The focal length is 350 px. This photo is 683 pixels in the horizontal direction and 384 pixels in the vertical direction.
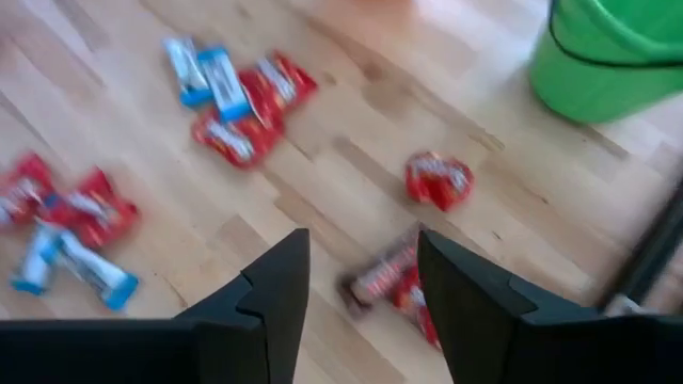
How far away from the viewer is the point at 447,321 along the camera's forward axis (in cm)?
8.4

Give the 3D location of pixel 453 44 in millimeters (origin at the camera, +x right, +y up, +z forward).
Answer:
(129, 163, 391)

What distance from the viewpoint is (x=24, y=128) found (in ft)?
1.24

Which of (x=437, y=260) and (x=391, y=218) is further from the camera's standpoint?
(x=391, y=218)

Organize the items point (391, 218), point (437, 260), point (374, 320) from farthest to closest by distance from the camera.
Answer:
point (391, 218) → point (374, 320) → point (437, 260)

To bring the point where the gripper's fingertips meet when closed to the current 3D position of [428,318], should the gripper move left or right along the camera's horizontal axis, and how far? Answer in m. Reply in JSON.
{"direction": "right", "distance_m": 0.064}

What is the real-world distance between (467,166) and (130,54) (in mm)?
398

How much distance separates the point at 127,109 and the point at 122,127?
2.2 centimetres

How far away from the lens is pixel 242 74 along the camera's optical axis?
1.234ft

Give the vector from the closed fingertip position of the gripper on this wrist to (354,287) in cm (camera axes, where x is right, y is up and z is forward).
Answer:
(0.3, -6.6, 19.0)

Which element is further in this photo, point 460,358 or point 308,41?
point 308,41

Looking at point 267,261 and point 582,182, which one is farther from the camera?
point 582,182

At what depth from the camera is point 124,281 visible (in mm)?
311

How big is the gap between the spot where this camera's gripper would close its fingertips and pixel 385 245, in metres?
0.22

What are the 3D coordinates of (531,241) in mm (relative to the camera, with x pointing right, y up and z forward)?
(179, -49, 322)

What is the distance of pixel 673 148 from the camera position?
0.34 m

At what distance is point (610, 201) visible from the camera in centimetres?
33.0

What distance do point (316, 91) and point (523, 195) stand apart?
23.6cm

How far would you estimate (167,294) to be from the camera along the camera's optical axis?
1.046ft

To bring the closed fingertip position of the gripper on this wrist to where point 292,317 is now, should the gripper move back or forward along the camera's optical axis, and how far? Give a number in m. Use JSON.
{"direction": "back", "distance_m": 0.026}

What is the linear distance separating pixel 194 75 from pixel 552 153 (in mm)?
382

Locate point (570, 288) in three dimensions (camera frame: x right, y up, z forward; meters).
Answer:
(0.207, -0.089, 0.308)

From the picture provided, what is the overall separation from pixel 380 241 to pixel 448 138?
129mm

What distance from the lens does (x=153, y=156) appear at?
36.2 cm

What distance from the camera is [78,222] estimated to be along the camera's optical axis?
32.6cm

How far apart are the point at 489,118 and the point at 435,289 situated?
12.46 inches

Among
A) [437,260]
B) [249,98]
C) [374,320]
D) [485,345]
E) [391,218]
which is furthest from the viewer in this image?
[249,98]
